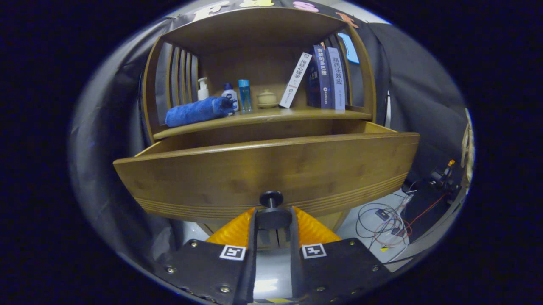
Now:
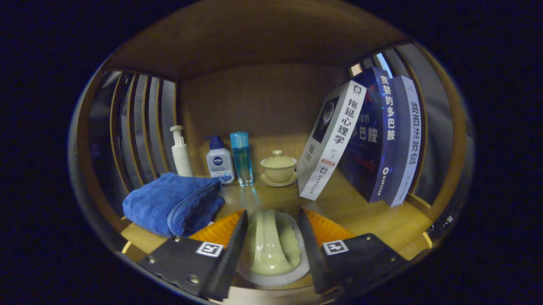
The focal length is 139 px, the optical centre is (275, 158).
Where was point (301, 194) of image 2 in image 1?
[280, 104]
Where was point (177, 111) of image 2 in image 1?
[198, 74]
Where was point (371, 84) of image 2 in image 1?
[313, 53]
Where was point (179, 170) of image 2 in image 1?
hidden
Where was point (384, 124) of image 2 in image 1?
[318, 68]
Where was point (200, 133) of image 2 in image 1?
[214, 86]
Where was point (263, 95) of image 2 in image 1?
[257, 63]
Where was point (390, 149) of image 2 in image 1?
[325, 79]
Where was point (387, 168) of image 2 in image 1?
[325, 88]
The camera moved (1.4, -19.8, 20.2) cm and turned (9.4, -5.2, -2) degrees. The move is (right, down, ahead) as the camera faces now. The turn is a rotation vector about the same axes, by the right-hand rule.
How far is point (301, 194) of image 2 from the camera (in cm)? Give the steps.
Same point in image 1: (280, 104)
Lens distortion: too large to triangulate
Depth by eye: about 23.5 cm
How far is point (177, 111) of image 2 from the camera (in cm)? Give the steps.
Same point in image 1: (198, 74)
Lens distortion: too large to triangulate
Depth by eye: about 31.7 cm
